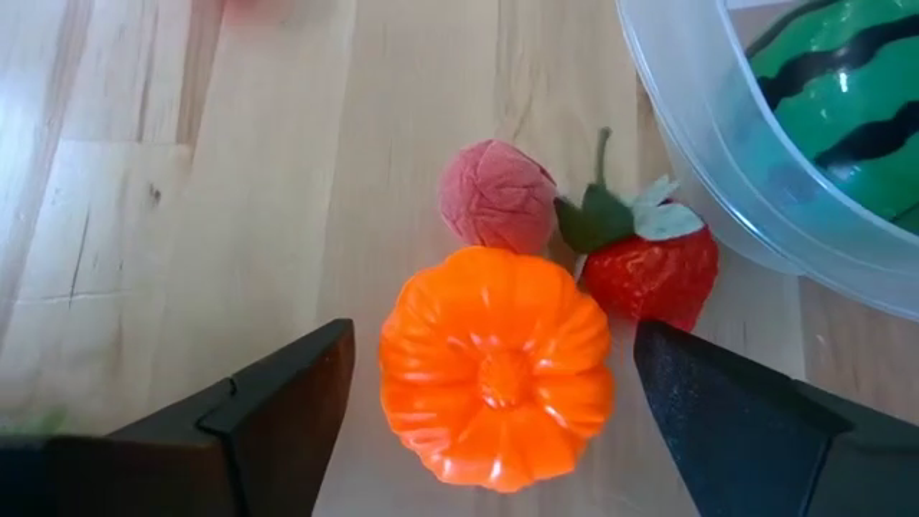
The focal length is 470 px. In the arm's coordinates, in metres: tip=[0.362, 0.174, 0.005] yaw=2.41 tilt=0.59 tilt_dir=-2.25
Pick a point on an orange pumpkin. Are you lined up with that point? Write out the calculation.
Orange pumpkin: at (496, 342)
Going straight down, the gripper lands at: (506, 343)
Gap right in the picture ≈ -0.004 m
Gap up in the picture ≈ -0.001 m
Picture right, in the arm's axes = (cos(yaw), sin(yaw)) = (cos(2.41), sin(2.41)) = (-0.744, 0.668)
Picture up, in the arm's axes = (-sin(yaw), cos(yaw)) = (-0.668, -0.744)
Move = gap right · picture right + gap up · picture up = -0.004 · (-0.744, 0.668) + (-0.001) · (-0.668, -0.744) = (0.004, -0.002) m
Goal = tip + move = (0.362, 0.174) + (0.004, -0.002) = (0.366, 0.172) m
Distance to move = √(0.004² + (-0.002)²) = 0.004 m
Lined up (within 0.02 m)? 0.004 < 0.02, so yes
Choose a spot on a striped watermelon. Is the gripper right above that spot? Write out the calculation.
Striped watermelon: at (834, 58)
Going straight down, the gripper lands at: (506, 343)
Gap right in the picture ≈ 0.058 m
Gap up in the picture ≈ 0.048 m
Picture right, in the arm's axes = (cos(yaw), sin(yaw)) = (cos(2.41), sin(2.41)) = (-0.744, 0.668)
Picture up, in the arm's axes = (-sin(yaw), cos(yaw)) = (-0.668, -0.744)
Move = gap right · picture right + gap up · picture up = 0.058 · (-0.744, 0.668) + 0.048 · (-0.668, -0.744) = (-0.075, 0.003) m
Goal = tip + move = (0.362, 0.174) + (-0.075, 0.003) = (0.287, 0.177) m
Distance to move = √((-0.075)² + 0.003²) = 0.075 m
Lined up (within 0.02 m)? 0.075 ≥ 0.02, so no
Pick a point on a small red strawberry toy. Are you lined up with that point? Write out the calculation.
Small red strawberry toy: at (646, 243)
Going straight down, the gripper lands at: (506, 343)
Gap right in the picture ≈ 0.032 m
Gap up in the picture ≈ 0.022 m
Picture right, in the arm's axes = (cos(yaw), sin(yaw)) = (cos(2.41), sin(2.41)) = (-0.744, 0.668)
Picture up, in the arm's axes = (-sin(yaw), cos(yaw)) = (-0.668, -0.744)
Move = gap right · picture right + gap up · picture up = 0.032 · (-0.744, 0.668) + 0.022 · (-0.668, -0.744) = (-0.039, 0.005) m
Goal = tip + move = (0.362, 0.174) + (-0.039, 0.005) = (0.323, 0.179) m
Distance to move = √((-0.039)² + 0.005²) = 0.039 m
Lined up (within 0.02 m)? 0.039 ≥ 0.02, so no
